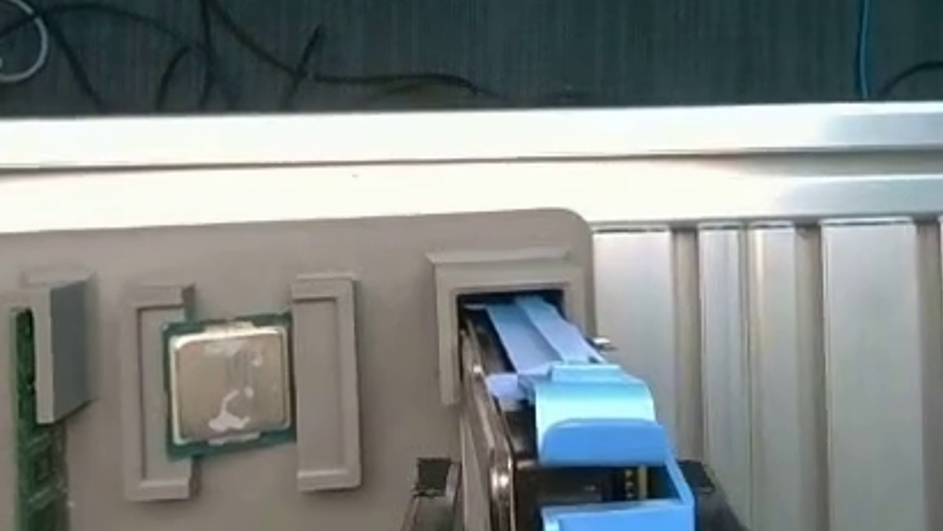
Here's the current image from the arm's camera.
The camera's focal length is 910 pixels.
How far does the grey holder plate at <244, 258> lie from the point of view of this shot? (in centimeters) 26.7 centimeters
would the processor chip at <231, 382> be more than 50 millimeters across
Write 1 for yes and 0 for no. 0
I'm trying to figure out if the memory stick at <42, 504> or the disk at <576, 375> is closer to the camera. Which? the disk
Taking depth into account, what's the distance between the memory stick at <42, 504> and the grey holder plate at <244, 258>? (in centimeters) 8.4 centimeters
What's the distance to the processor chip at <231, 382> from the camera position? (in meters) 0.257 meters
